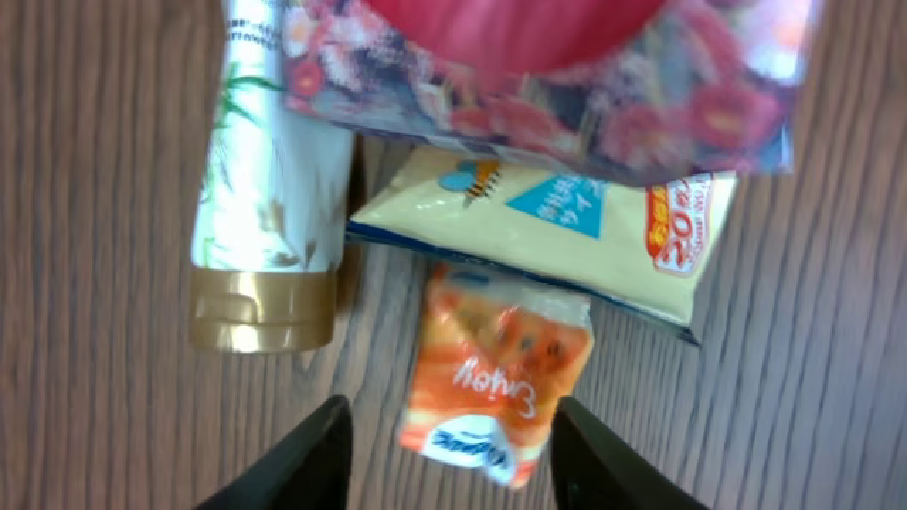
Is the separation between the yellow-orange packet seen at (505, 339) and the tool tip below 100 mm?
yes

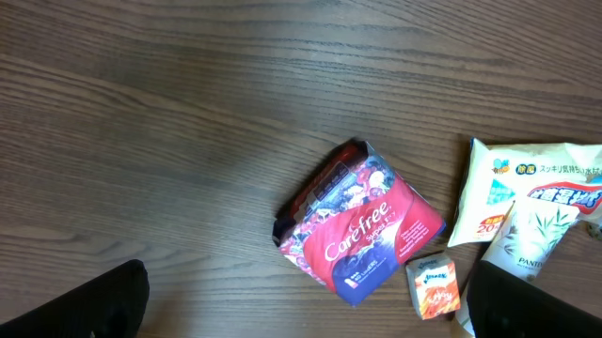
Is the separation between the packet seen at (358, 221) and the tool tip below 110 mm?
no

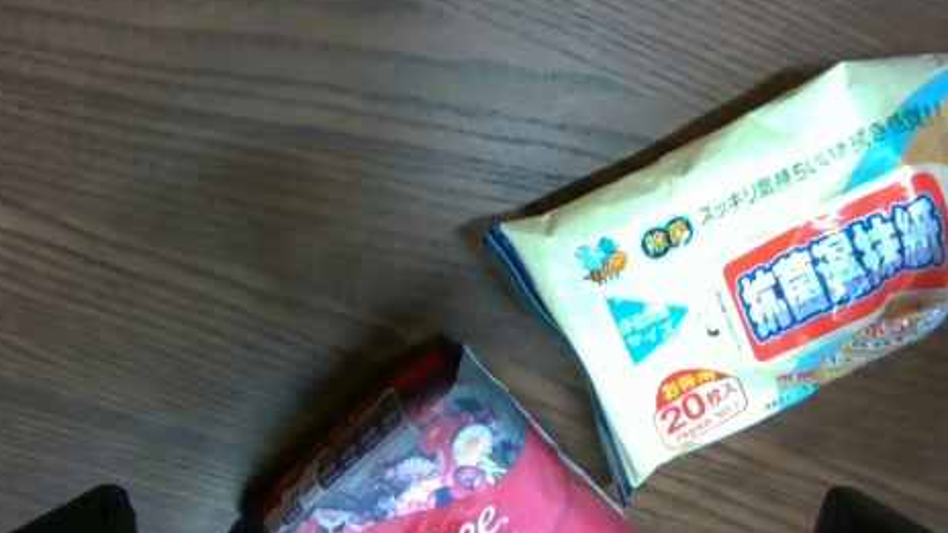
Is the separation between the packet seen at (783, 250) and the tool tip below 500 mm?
yes

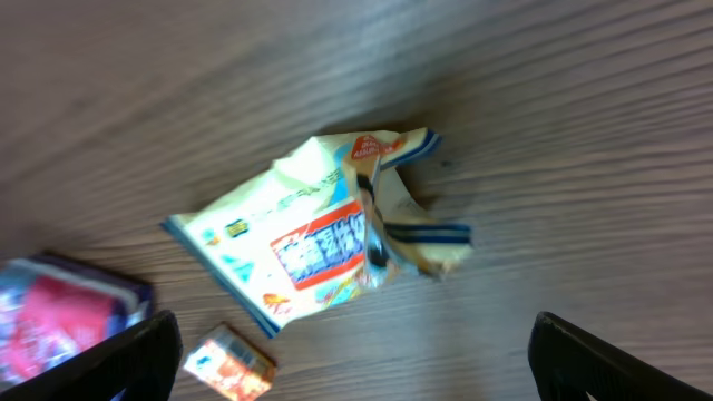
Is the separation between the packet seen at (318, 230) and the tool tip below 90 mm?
no

